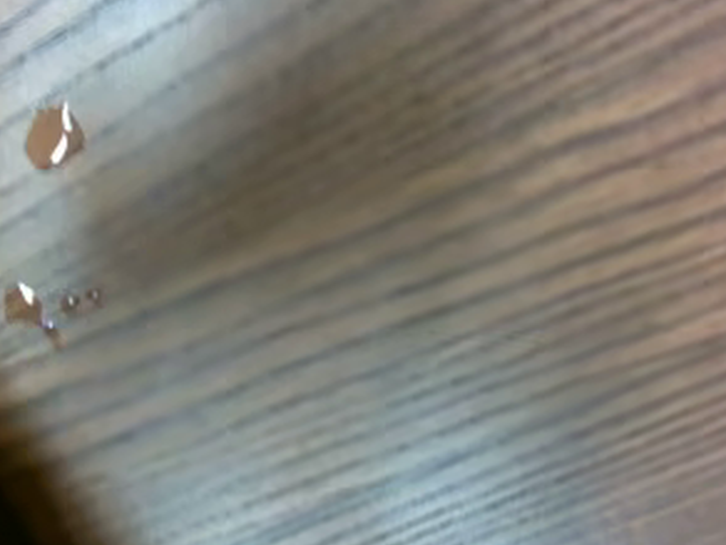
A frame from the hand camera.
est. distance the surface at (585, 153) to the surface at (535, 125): 0.013 meters
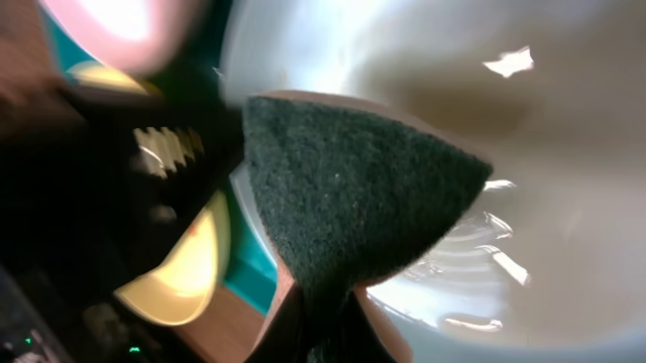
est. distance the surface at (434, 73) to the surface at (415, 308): 0.102 meters
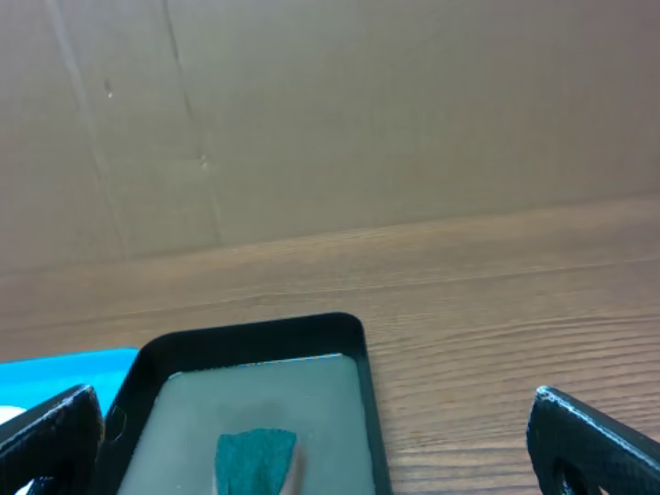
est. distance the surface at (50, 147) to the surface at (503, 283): 0.598 meters
